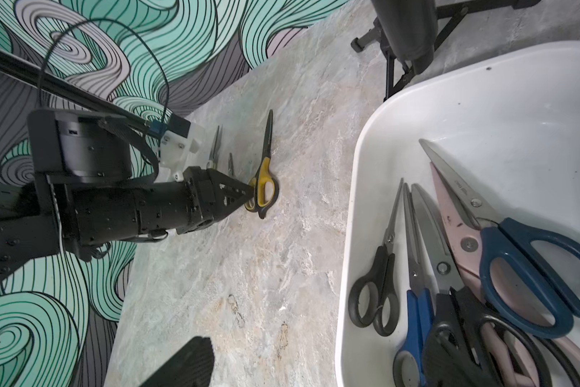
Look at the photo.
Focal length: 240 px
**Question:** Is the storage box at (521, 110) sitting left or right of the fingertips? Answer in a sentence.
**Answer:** To grasp the storage box at (521, 110), the jaws have to slide right.

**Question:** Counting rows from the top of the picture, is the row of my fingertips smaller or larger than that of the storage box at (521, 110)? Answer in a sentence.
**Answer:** The row number is larger for the fingertips.

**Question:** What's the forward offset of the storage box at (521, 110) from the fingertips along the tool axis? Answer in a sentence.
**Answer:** Looking down the gripper's axis, the fingertips are behind the storage box at (521, 110) by 12.6 centimeters.

